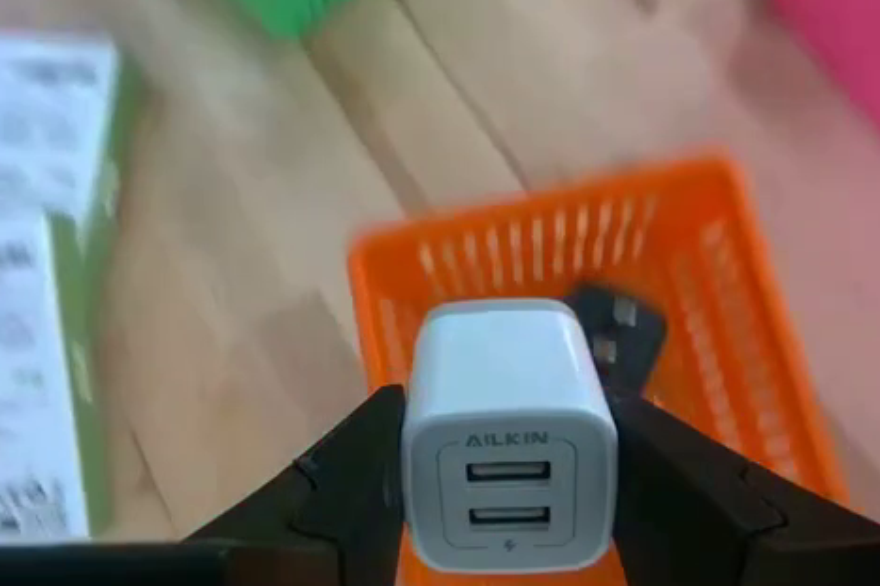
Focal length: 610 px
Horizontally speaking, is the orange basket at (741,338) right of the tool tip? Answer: Yes
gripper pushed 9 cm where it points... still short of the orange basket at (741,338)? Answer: No
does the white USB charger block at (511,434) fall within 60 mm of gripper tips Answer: Yes
